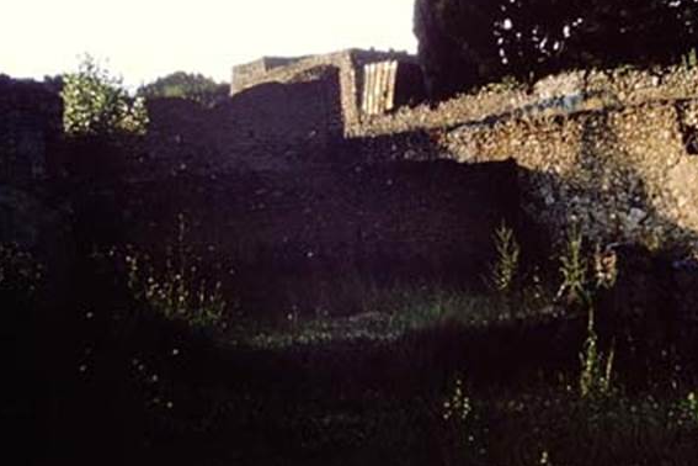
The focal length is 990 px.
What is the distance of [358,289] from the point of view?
11858mm

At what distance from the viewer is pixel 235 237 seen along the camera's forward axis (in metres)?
12.5

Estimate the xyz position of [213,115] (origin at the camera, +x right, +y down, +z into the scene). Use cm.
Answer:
(-279, -242, 2011)

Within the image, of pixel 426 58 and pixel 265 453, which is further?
pixel 426 58

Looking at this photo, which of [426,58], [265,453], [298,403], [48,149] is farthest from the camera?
[426,58]

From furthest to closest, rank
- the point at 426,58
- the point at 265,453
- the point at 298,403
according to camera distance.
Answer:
the point at 426,58, the point at 298,403, the point at 265,453

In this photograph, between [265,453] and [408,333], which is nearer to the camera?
[265,453]

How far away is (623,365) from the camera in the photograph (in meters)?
9.54

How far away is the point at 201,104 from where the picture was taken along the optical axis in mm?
20271

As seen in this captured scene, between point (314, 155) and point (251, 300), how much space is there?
28.9ft

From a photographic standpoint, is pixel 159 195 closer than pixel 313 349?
No

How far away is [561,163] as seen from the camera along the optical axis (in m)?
13.8

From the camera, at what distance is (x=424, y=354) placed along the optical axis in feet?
29.9

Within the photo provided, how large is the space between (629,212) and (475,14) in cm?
1169

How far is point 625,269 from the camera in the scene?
1002 centimetres

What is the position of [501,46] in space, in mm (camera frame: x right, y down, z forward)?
(3688, -4512, 23722)

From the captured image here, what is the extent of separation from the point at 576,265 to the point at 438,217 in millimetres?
3534

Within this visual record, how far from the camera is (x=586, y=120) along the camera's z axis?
44.8ft

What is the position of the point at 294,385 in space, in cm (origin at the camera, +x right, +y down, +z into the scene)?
(-47, 131, 855)

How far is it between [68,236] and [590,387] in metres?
5.95

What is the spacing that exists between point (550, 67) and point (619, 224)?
33.9ft

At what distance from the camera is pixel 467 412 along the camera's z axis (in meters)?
7.08

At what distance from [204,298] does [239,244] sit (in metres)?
1.38
